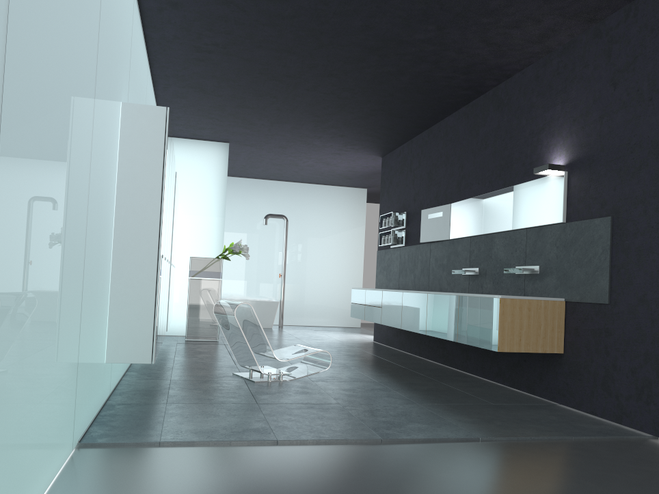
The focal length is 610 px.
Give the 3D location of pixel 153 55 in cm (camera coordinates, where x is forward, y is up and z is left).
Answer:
(746, 232, 214)

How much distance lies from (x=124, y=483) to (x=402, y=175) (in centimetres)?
878

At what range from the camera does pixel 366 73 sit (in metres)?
7.68

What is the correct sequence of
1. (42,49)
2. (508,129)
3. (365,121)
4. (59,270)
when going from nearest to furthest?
(42,49) → (59,270) → (508,129) → (365,121)

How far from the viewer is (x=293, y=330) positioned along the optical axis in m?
14.3

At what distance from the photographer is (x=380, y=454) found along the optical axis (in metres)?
4.03

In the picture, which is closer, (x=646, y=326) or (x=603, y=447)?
(x=603, y=447)

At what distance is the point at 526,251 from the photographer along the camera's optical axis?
690 cm

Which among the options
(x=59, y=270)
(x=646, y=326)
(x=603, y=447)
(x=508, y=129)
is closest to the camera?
(x=59, y=270)

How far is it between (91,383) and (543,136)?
523 centimetres

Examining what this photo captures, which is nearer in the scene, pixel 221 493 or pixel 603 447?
pixel 221 493

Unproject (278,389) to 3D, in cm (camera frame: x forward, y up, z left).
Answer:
(625, -147, 53)

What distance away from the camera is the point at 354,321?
16207mm

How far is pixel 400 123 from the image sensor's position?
9.90 meters

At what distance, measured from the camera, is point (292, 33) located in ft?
21.7

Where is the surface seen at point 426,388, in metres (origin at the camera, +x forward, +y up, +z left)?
(6.74, -1.59, -1.08)

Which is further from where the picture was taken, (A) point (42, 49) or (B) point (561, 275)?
(B) point (561, 275)

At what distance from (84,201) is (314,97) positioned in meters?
5.55

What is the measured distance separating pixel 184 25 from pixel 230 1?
2.81 feet

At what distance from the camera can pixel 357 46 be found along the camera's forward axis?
684cm

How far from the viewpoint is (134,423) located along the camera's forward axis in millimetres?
4508

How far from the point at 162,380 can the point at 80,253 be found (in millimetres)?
3110

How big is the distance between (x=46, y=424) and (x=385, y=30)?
5.04m
